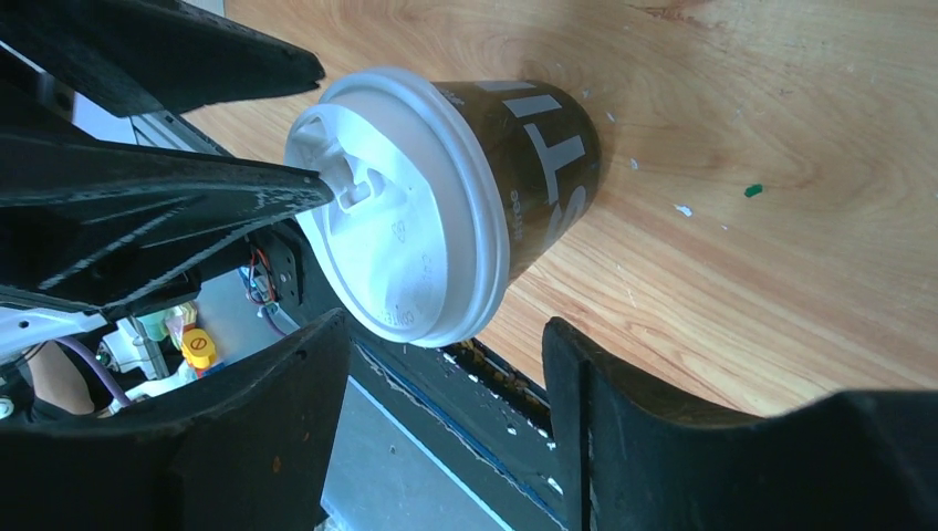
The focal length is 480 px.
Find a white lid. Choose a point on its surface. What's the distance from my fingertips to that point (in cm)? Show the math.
Where the fingertips would meet: at (445, 320), depth ≈ 14.9 cm
White lid: at (408, 235), depth ≈ 13.3 cm
Ahead = object depth − fingertip depth = 13.3 − 14.9 = -1.6 cm
Right of the fingertips ≈ -1.0 cm
Down from the fingertips ≈ -2.6 cm
Straight-line distance = √(ahead² + right² + down²) = √((-1.6)² + (-1.0)² + (-2.6)²) = 3.2 cm
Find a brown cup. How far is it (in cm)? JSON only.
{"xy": [529, 122], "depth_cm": 15.4}
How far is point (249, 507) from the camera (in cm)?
8.0
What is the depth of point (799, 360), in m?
0.176
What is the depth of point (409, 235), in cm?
13.2
